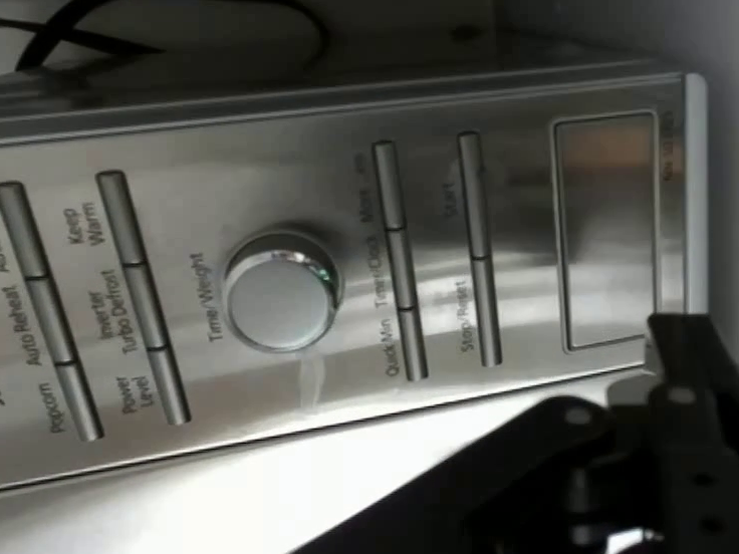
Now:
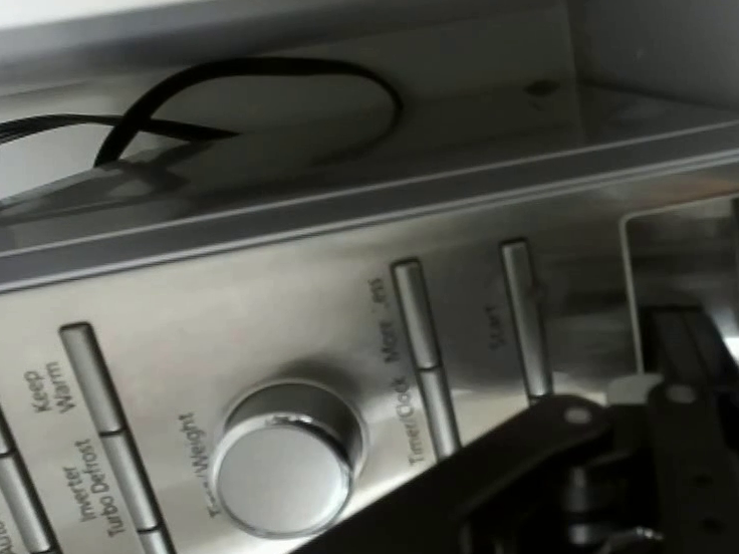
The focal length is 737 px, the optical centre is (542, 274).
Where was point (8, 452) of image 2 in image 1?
[43, 275]
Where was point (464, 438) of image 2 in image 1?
[420, 288]
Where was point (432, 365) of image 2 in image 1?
[398, 227]
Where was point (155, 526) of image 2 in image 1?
[162, 346]
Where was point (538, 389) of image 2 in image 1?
[479, 251]
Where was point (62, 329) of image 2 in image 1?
[99, 175]
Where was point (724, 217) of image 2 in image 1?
[626, 129]
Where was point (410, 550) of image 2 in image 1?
on the gripper
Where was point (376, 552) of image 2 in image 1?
on the gripper
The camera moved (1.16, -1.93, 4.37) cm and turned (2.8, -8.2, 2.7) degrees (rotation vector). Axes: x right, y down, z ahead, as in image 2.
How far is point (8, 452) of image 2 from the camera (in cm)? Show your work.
In image 1: (43, 275)
Lens distortion: small
With the camera's turn undone = (43, 275) rotated by (-2.8, 8.2, -2.7) degrees = (185, 329)
Disparity in x = 185 - 8 = 177 px
Pixels from centre = 185 - 542 = -357 px
Depth = (focal length * move right - pixels from centre * move ahead) / disparity = (737 * 1.16 - (-357) * 4.37) / 177 = (854.92 - (-1560.09)) / 177 = 2415.01 / 177 = 13.6 cm
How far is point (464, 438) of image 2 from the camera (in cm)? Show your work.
In image 1: (420, 288)
Lens distortion: small
With the camera's turn undone = (420, 288) rotated by (-2.8, 8.2, -2.7) degrees = (528, 327)
Disparity in y = 327 - 438 = -111 px
Pixels from centre = 327 - 274 = 53 px
Depth = (focal length * move down - pixels from centre * move ahead) / disparity = (737 * (-1.93) - 53 * 4.37) / (-111) = (-1422.41 - 231.61) / (-111) = -1654.02 / (-111) = 14.9 cm
